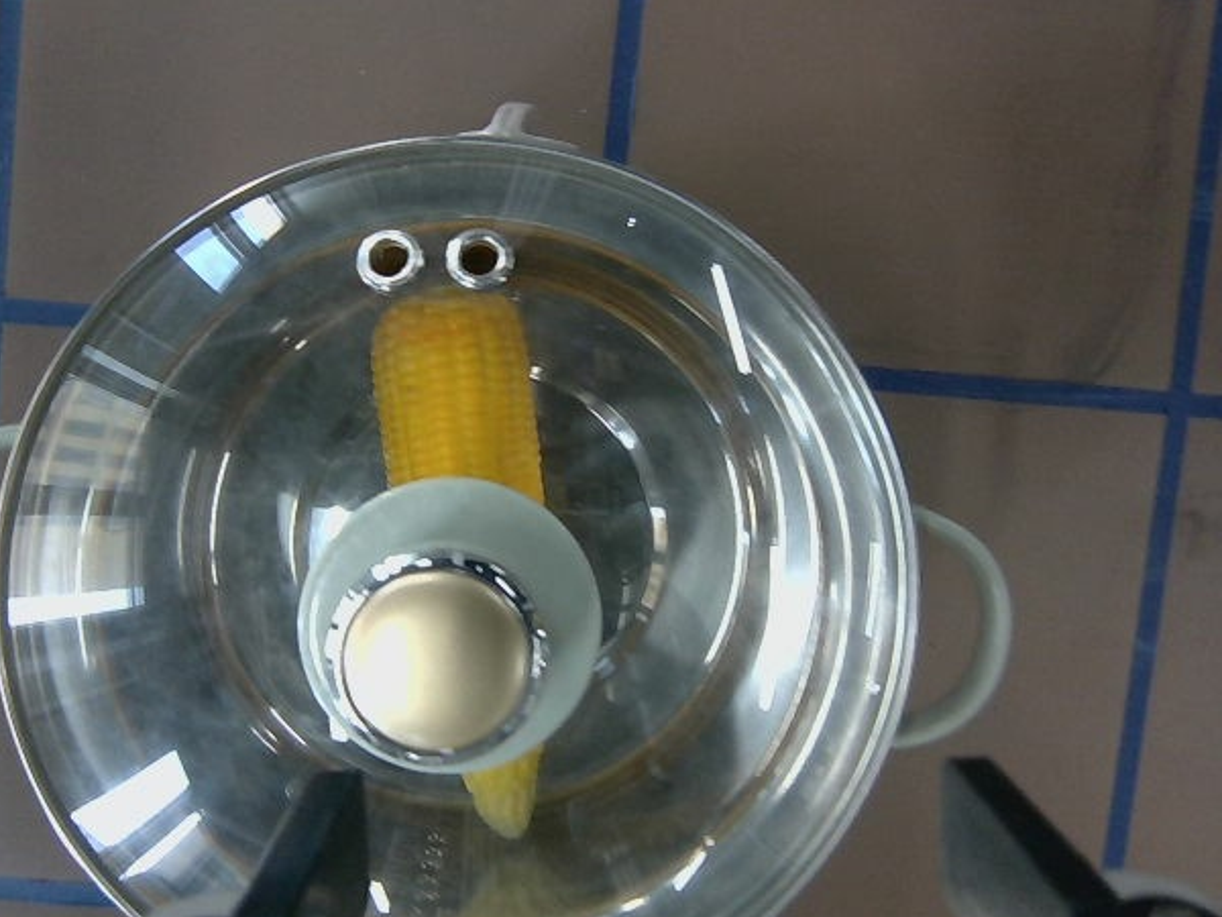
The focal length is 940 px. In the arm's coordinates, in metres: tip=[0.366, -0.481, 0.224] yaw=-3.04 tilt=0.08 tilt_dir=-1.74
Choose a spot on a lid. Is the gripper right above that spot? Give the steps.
Lid: at (396, 316)
Spot straight below the gripper: (599, 589)
Error right in the picture ≈ -0.062 m
Error up in the picture ≈ 0.094 m
Picture right, in the arm's axes = (cos(yaw), sin(yaw)) = (cos(-3.04), sin(-3.04)) = (-0.995, -0.101)
Picture up, in the arm's axes = (-sin(yaw), cos(yaw)) = (0.101, -0.995)
Move = error right × picture right + error up × picture up = -0.062 × (-0.995, -0.101) + 0.094 × (0.101, -0.995) = (0.071, -0.087) m
Target = tip + move = (0.366, -0.481) + (0.071, -0.087) = (0.437, -0.568) m
Distance to move = √(0.071² + (-0.087)²) = 0.112 m
Lined up (within 0.02 m)? 0.112 ≥ 0.02, so no
